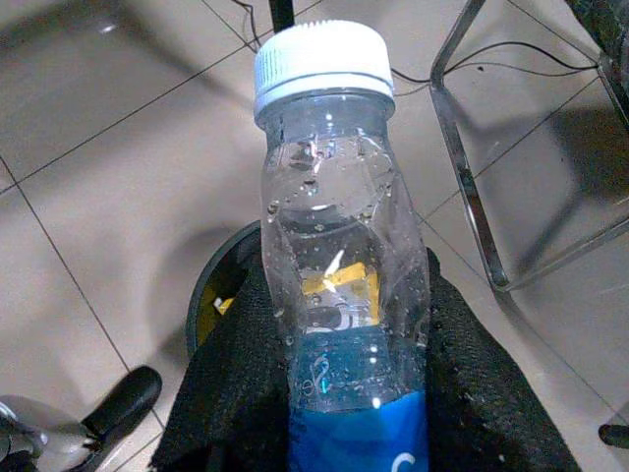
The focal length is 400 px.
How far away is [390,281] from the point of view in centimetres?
6.8

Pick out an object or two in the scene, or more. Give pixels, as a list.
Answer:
- bottle (338, 256)

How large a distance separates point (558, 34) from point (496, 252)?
1.904 ft

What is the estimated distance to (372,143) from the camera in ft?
0.230

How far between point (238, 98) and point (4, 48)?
561 millimetres

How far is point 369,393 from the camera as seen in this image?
0.061 m

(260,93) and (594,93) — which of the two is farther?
(594,93)

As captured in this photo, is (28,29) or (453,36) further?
(28,29)

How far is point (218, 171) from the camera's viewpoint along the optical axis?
783 mm

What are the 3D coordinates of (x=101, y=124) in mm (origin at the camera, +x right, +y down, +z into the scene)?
(-450, -226, 827)

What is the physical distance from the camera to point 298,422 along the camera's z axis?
0.062 m

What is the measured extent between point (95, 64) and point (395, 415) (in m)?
1.048

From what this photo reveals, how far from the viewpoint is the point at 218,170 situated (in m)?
0.784

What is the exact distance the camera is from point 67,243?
0.725 m

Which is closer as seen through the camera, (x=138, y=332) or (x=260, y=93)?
(x=260, y=93)

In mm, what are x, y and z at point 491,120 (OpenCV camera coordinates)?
(369, -234, 828)

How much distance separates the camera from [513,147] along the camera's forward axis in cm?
80.7

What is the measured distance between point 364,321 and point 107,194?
0.815m
